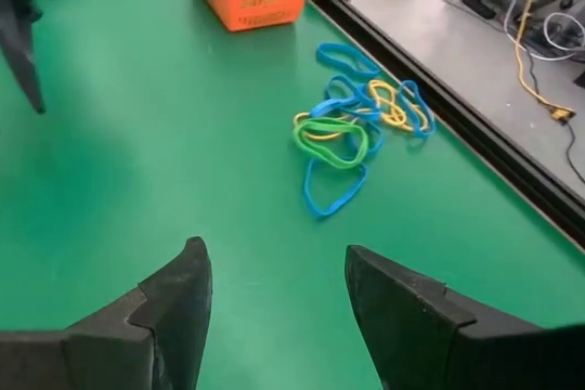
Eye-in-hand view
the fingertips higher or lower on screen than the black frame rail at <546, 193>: lower
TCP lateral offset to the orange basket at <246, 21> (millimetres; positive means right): -16
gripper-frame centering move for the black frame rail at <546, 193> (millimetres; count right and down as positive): +243, +47
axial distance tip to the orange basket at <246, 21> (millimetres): 342
